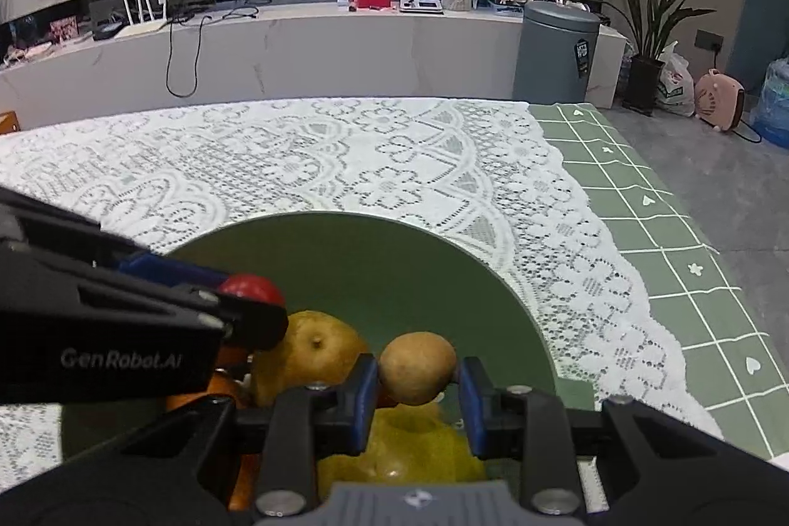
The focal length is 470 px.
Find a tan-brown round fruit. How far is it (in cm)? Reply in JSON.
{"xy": [418, 364], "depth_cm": 13.8}
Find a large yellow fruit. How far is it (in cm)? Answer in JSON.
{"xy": [320, 348], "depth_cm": 18.9}
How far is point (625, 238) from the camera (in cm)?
36.8
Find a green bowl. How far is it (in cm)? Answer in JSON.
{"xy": [386, 277], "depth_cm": 24.0}
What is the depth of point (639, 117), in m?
1.65
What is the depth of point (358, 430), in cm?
9.1
